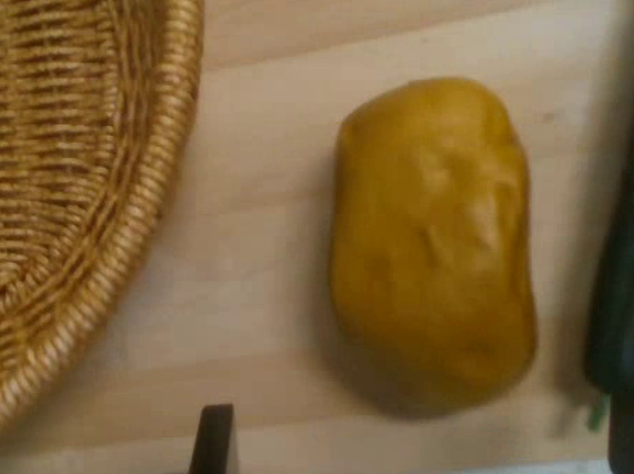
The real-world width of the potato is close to 2.1 in.
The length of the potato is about 3.7 in.
